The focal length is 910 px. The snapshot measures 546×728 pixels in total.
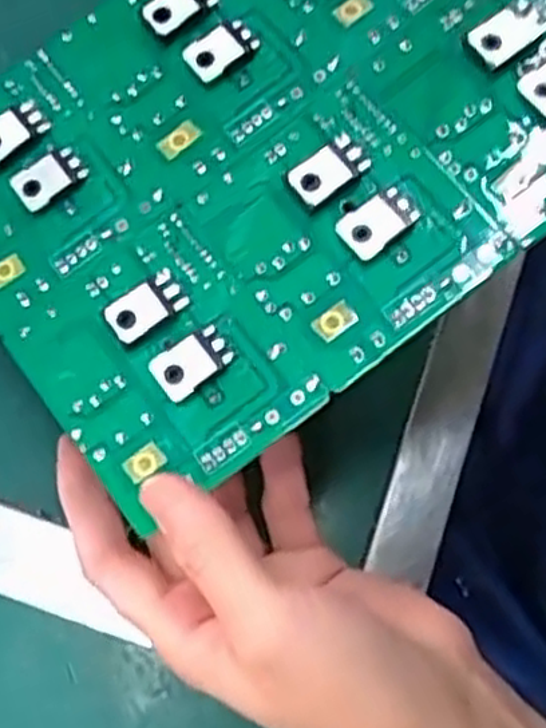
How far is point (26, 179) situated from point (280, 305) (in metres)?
0.097

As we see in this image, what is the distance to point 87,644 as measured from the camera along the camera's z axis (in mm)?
318

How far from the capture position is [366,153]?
0.298 metres

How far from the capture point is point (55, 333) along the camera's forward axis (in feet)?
0.961

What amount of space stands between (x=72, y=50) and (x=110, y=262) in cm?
8.5

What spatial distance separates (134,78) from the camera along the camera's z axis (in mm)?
321

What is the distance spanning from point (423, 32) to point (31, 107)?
0.441 ft

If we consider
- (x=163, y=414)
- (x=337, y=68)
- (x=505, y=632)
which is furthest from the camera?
(x=505, y=632)

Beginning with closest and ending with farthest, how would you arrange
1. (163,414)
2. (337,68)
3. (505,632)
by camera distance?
(163,414)
(337,68)
(505,632)

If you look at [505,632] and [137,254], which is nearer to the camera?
[137,254]

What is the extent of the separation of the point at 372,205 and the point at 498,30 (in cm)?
7.1

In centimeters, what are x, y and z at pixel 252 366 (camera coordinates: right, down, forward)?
(-0.7, 0.1, 28.2)

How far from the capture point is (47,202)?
306 millimetres

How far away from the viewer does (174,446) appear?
0.906 ft

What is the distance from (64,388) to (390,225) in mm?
114

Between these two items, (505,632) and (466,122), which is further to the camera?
(505,632)

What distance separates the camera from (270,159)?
30.3cm

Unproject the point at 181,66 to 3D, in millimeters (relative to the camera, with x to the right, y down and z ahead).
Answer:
(-32, -101, 319)

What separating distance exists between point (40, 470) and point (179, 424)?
0.275 feet

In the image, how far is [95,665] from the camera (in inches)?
12.45

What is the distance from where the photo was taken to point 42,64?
12.83 inches

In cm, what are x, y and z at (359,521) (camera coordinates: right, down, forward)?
(3.2, 5.9, 33.9)

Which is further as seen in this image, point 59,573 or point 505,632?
point 505,632
